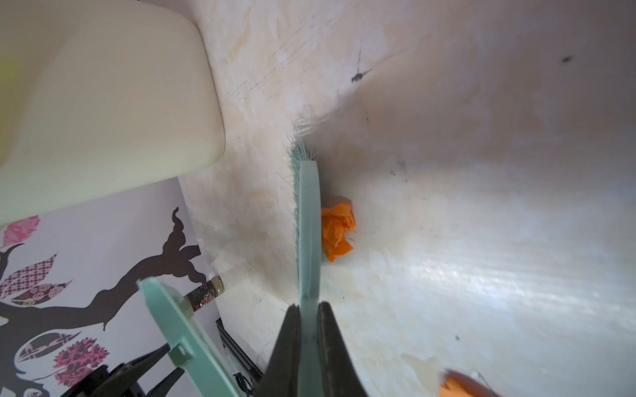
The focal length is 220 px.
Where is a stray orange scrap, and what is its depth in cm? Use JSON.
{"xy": [339, 222], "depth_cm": 16.8}
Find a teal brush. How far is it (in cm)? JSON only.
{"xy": [305, 270], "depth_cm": 9.9}
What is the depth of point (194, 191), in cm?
45.9
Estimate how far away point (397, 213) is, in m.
0.138
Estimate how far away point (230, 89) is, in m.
0.248
